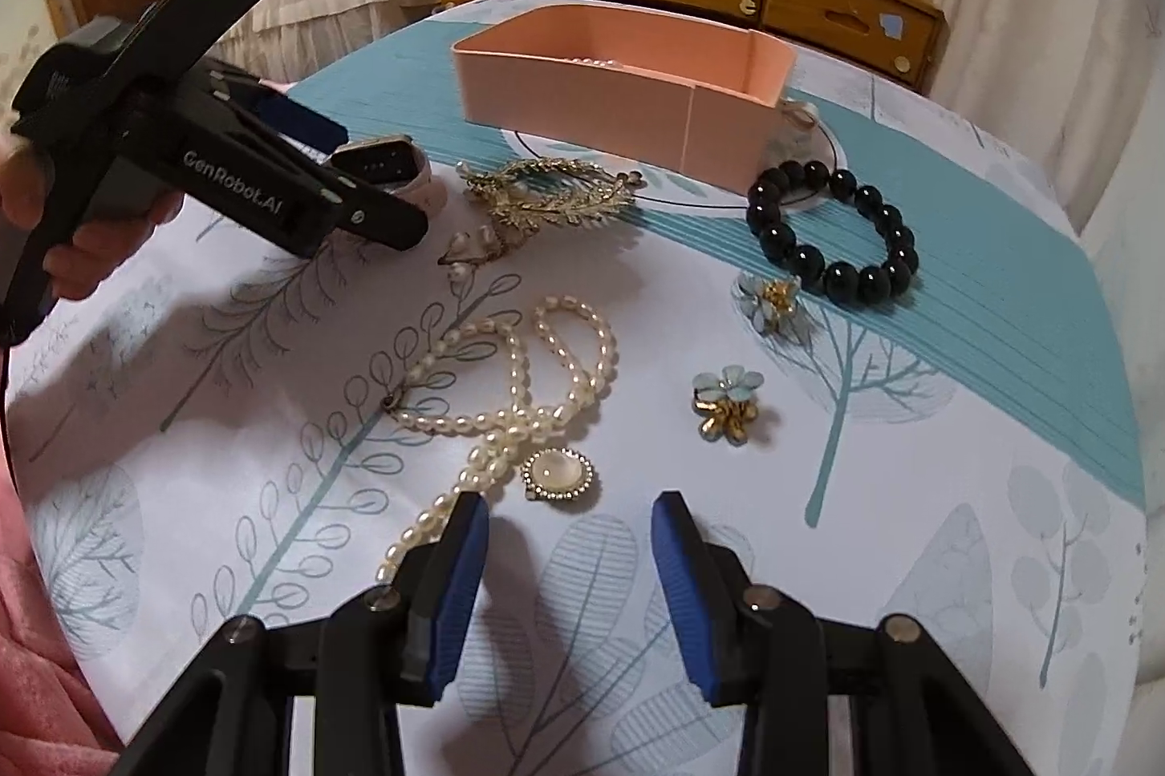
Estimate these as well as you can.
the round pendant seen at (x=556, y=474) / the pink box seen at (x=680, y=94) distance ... 166 mm
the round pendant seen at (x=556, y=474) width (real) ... 20 mm
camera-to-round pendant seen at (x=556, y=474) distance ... 134 mm
